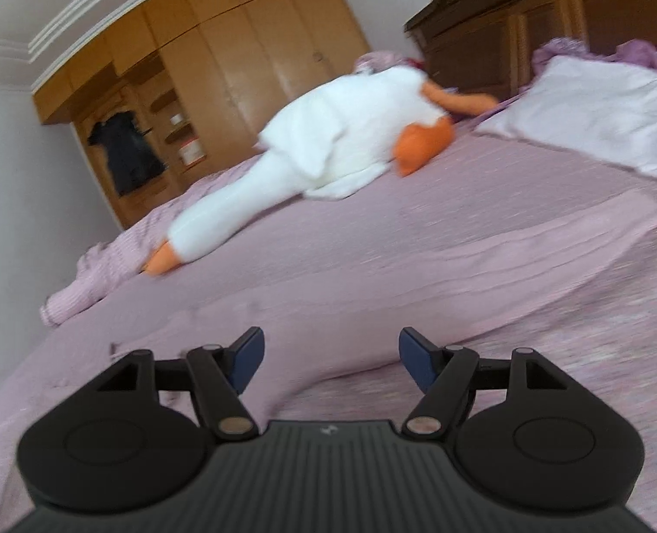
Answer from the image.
Which is more close to camera, the garment near (412,274) or the bed near (499,197)? It looks like the garment is nearer.
Please tell me the depth of the white pillow near (585,110) as seen from the camera. The camera is 37.6 cm from the white pillow near (585,110).
depth check: the goose near (317,158) vs the spot at pixel (325,36), which is farther The spot at pixel (325,36) is further away.
Distance, the garment near (412,274) to the spot at pixel (293,95)? Around 251.5 cm, point to point.
For this image, determine the depth of the spot at pixel (424,254). 34.2 cm or so.
Would you say the spot at pixel (244,231) sits under 47 cm away from the camera? Return a boolean. False
Does the camera see the spot at pixel (341,337) at a greater distance than the spot at pixel (293,95)? Return a boolean. False
Guess how far the spot at pixel (182,50) is from the lens. Close to 203.4 cm.
